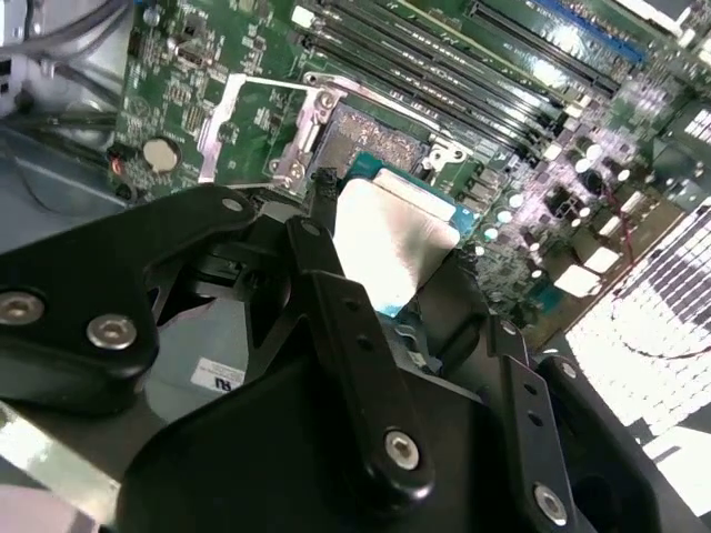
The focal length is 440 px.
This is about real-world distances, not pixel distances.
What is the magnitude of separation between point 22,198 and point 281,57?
167 millimetres

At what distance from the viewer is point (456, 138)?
25.4cm

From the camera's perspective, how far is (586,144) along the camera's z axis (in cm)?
24.9

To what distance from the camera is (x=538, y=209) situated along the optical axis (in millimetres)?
277

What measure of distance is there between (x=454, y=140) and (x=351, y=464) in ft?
0.743

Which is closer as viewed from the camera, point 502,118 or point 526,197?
point 502,118

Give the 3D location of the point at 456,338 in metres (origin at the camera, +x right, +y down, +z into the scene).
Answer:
(0.030, 0.022, 0.130)

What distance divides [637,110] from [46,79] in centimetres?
34.4

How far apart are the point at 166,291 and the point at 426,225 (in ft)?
0.278

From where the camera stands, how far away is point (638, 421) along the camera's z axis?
0.212 metres

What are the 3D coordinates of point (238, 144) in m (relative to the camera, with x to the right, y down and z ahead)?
(-0.069, -0.072, 0.264)

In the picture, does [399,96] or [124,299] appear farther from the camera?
[399,96]

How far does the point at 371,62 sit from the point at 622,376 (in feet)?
0.705

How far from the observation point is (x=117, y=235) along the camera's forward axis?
78mm

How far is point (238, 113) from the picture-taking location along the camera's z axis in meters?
0.253

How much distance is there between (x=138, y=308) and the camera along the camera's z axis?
6.6 centimetres

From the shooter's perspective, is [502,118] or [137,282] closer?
[137,282]

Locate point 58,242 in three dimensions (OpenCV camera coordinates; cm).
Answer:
(-4.7, -0.3, 7.0)

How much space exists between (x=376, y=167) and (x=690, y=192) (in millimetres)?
201

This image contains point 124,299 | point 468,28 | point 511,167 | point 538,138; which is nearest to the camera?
point 124,299

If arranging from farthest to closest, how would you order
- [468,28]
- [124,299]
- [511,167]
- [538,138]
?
[511,167] → [538,138] → [468,28] → [124,299]

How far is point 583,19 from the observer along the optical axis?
207 millimetres

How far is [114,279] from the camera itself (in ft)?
0.226
